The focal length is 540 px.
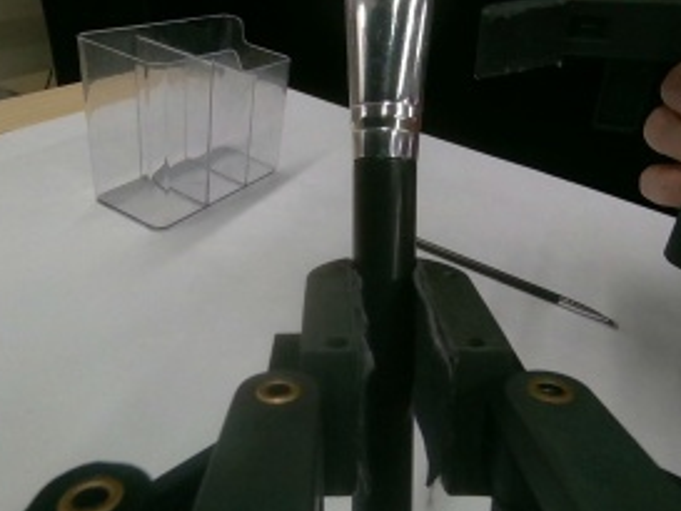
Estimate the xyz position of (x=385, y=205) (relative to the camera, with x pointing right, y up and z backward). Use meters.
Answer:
(0.007, 0.008, -0.089)

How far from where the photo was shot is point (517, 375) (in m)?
0.06

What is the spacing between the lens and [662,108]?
212 millimetres

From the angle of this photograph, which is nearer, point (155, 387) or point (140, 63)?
point (155, 387)

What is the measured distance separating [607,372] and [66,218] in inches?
12.59

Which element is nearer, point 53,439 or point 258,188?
point 53,439

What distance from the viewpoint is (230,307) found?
0.28m

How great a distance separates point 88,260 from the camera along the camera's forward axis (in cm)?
29.1

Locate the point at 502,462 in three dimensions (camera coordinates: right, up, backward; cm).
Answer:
(1.8, -2.3, -6.1)

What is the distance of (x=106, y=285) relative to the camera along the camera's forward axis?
27.7cm

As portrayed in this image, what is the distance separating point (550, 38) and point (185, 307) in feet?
0.66

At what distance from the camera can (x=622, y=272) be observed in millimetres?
380

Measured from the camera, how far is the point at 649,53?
0.642 feet

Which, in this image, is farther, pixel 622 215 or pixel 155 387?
pixel 622 215

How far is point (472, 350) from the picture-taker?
6.4 centimetres

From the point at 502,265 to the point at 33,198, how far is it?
301 millimetres

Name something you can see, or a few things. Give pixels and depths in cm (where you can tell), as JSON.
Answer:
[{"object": "thin dark brush", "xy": [517, 280], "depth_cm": 34.4}, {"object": "clear divided organizer", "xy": [178, 123]}, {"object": "makeup brush", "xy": [385, 208], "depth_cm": 8.9}]

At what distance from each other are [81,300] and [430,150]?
1.115 feet
